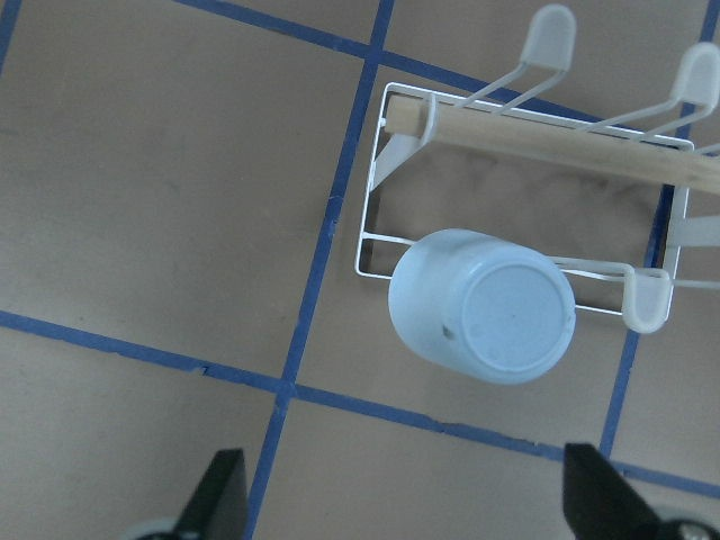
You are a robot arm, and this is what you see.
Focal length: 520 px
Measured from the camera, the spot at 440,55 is 367mm away.
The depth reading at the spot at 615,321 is 383mm.
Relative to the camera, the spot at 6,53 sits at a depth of 341mm.
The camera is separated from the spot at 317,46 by 359mm.
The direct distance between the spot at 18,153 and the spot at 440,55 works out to 291mm.
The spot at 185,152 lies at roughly 352mm from the camera.
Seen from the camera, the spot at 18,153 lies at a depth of 342mm.
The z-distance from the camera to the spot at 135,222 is 350mm.
